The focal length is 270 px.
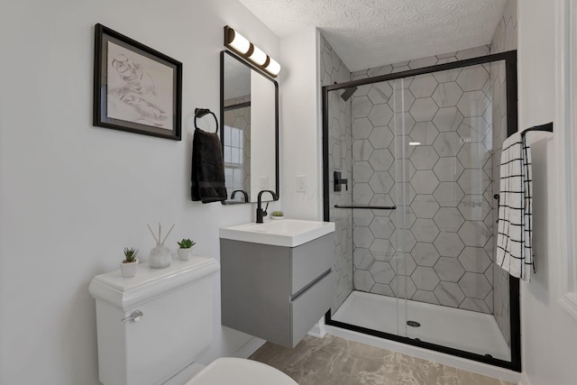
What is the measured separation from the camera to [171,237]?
4.41 ft

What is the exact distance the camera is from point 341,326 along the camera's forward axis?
2.13m

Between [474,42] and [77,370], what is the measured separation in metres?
3.41

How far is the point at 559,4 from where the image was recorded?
3.37 feet

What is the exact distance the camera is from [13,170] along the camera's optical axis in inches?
33.1

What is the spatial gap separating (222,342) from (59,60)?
5.30 feet

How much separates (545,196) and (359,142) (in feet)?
4.88

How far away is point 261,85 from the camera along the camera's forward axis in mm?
2041

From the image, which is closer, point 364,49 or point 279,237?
point 279,237

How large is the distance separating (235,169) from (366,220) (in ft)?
4.54

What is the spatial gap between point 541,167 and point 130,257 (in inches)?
72.5

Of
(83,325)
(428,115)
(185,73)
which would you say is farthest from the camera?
(428,115)

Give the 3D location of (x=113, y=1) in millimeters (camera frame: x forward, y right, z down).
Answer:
(1108, -717, -781)

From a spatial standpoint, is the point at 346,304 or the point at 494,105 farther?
the point at 346,304

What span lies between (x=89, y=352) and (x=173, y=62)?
4.25 ft

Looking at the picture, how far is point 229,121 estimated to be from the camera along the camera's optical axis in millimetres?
1721

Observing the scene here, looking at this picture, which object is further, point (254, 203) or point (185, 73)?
point (254, 203)

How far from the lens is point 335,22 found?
207 centimetres

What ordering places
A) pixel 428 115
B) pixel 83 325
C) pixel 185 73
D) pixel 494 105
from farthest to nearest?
pixel 428 115 → pixel 494 105 → pixel 185 73 → pixel 83 325

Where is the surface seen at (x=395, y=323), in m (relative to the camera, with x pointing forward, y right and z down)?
(2.13, 0.84, 1.03)

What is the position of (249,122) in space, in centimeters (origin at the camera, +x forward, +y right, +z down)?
(190, -27, -49)

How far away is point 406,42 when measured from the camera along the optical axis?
238 cm

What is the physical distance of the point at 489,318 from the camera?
2.07 meters
